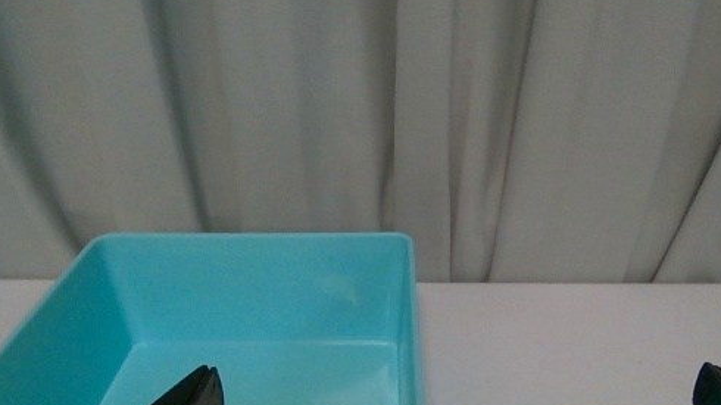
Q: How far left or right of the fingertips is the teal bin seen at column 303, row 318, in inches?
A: left by 3.3
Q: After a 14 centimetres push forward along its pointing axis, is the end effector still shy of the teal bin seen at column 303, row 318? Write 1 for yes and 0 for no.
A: 1
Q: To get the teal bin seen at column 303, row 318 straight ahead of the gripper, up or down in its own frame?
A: down
